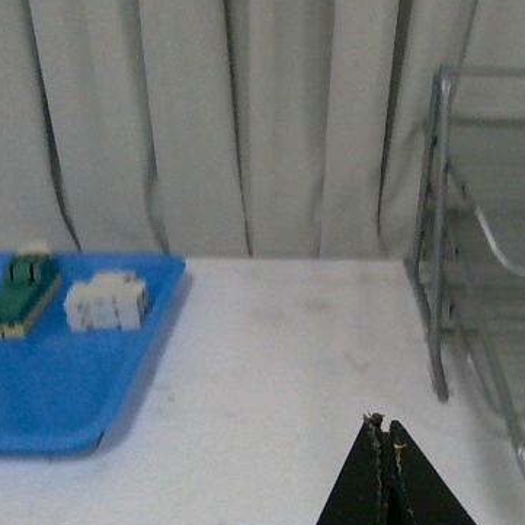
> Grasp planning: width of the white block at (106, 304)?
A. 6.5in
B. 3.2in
B
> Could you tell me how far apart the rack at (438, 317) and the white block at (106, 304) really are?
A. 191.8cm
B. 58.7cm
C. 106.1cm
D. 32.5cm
D
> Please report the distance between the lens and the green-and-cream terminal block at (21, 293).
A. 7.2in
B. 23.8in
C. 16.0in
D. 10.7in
B
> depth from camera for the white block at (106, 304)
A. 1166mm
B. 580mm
B
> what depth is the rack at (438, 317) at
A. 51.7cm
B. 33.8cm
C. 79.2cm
A
